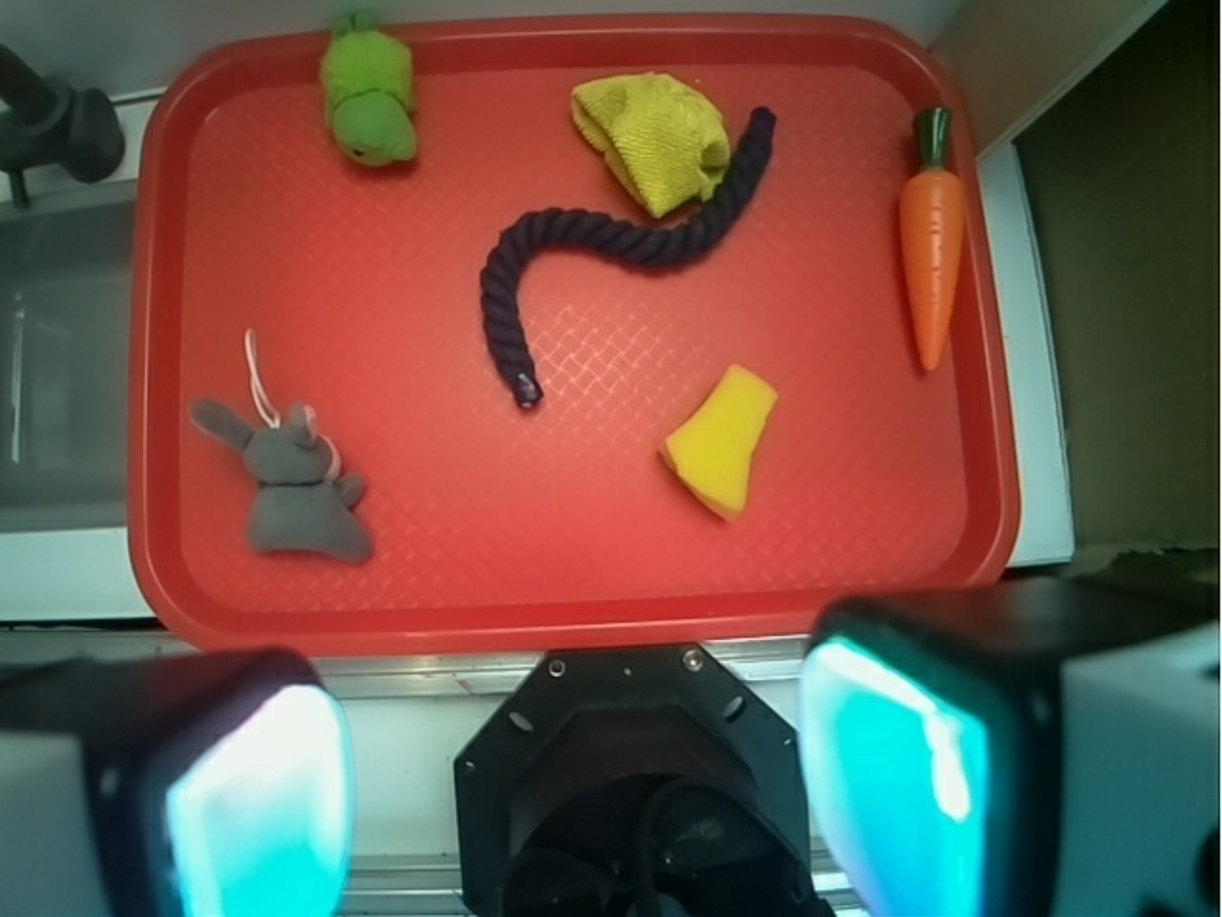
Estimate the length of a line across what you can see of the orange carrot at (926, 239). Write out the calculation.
True size: about 2.9 cm
Opposite edges: (902, 239), (963, 239)
Size in the image = 963 - 902 = 61 px
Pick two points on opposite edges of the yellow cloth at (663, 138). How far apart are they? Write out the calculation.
True size: about 7.1 cm
Opposite edges: (612, 76), (711, 198)
Size in the image = sqrt((711 - 612)^2 + (198 - 76)^2) = 157 px
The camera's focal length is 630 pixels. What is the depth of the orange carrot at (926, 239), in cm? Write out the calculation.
Depth = focal length * true size / size in the image = 630 * 2.9 / 61 = 30.0 cm
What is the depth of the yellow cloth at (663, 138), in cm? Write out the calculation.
Depth = focal length * true size / size in the image = 630 * 7.1 / 157 = 28.5 cm
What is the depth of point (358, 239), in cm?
30.7
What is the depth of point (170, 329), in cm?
29.8
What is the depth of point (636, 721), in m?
0.26
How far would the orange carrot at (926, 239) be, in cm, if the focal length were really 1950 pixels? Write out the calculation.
Depth = focal length * true size / size in the image = 1950 * 2.9 / 61 = 92.7 cm
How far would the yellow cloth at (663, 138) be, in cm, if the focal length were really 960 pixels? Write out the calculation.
Depth = focal length * true size / size in the image = 960 * 7.1 / 157 = 43.4 cm
